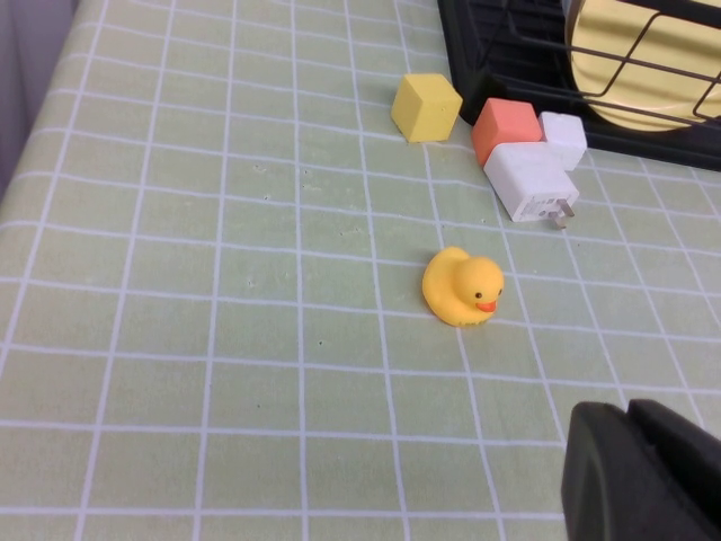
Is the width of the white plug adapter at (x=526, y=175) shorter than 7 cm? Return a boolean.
True
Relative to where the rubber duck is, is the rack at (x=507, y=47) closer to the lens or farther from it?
Farther.
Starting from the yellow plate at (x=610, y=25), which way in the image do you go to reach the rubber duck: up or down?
Down.
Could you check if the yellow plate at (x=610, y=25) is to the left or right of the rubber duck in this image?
Right.
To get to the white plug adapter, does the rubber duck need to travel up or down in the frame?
Up.
